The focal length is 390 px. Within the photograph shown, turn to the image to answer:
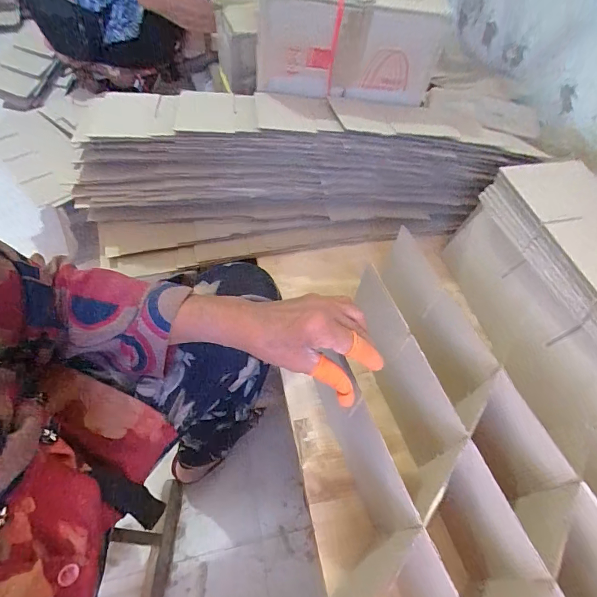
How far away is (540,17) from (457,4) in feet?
0.913

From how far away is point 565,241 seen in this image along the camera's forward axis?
0.460m

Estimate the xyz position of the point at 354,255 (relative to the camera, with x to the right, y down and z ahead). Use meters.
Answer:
(0.093, -0.072, 0.652)

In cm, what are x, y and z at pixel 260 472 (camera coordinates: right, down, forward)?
(-7.5, 34.1, 76.3)

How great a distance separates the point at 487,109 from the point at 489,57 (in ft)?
0.981

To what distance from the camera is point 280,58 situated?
0.624m

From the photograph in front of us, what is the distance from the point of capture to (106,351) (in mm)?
359

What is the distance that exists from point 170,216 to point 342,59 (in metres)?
0.367

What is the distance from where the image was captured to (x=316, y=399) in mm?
517

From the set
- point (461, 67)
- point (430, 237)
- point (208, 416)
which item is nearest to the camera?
point (208, 416)

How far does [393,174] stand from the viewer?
1.979 ft

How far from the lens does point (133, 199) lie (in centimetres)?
57.9

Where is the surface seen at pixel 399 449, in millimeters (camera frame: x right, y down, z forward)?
(126, 189, 487)

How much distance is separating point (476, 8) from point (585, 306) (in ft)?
3.304

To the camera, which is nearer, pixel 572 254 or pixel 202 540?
pixel 572 254

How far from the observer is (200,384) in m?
0.460

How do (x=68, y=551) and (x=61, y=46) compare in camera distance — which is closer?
(x=68, y=551)

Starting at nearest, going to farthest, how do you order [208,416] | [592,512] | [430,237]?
1. [592,512]
2. [208,416]
3. [430,237]

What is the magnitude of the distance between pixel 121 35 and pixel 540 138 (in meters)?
0.931

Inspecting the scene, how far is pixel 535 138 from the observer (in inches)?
32.86

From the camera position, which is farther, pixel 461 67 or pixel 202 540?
pixel 461 67

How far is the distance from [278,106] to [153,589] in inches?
32.67

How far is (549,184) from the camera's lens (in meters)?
0.528
